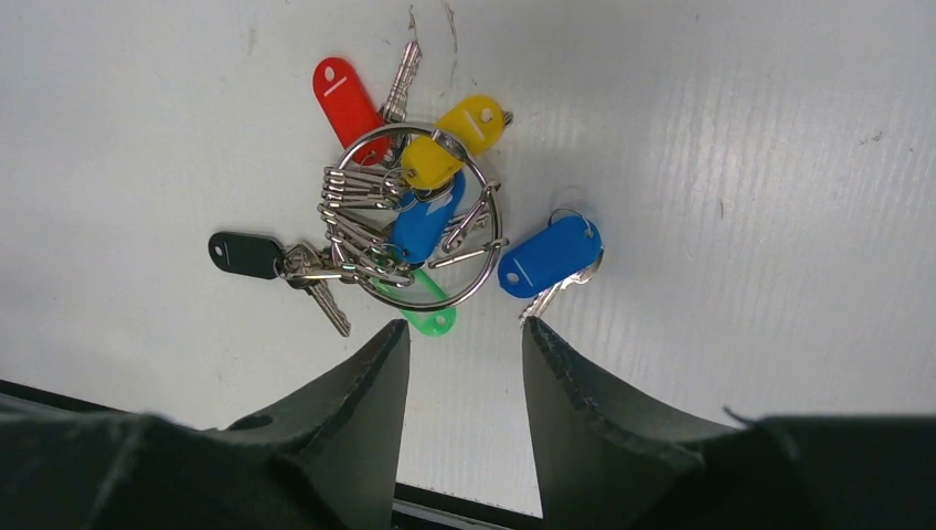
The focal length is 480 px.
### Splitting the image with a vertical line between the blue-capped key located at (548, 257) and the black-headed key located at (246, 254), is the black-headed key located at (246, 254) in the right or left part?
Left

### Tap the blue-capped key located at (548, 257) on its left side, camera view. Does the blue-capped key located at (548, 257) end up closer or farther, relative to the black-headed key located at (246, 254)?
Farther

